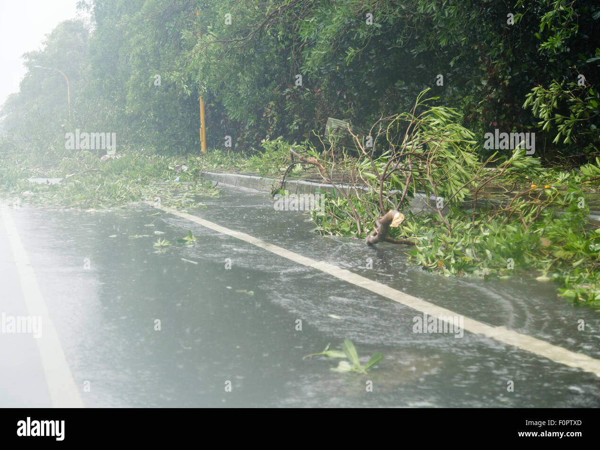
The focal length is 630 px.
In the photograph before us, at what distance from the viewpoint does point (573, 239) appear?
5.92 metres

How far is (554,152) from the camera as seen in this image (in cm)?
1031

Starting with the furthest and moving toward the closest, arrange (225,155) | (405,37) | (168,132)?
(168,132) > (225,155) > (405,37)

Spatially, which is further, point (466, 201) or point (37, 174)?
point (37, 174)

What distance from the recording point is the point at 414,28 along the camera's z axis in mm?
12862

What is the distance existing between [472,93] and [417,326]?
7762 mm

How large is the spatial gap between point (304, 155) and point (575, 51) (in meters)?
6.36

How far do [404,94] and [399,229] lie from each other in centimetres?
652

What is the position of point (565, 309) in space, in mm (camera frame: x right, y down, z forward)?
(2032, 645, 4854)

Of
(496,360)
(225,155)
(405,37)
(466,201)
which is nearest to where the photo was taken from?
(496,360)

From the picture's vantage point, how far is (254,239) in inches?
322

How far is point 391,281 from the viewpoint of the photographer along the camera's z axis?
587 centimetres

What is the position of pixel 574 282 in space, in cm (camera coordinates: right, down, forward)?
(237, 49, 548)

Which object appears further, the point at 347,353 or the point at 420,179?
the point at 420,179

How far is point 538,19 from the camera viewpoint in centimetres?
979

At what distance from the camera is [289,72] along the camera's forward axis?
18.0 metres

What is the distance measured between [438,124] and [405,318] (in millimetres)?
4414

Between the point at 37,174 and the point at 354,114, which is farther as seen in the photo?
the point at 37,174

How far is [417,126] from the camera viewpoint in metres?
8.19

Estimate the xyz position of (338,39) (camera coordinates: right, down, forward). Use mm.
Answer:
(833, -4006, 13704)

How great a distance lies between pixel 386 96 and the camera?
1410 cm

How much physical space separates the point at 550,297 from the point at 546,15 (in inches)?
182

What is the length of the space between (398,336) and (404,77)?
1044 centimetres
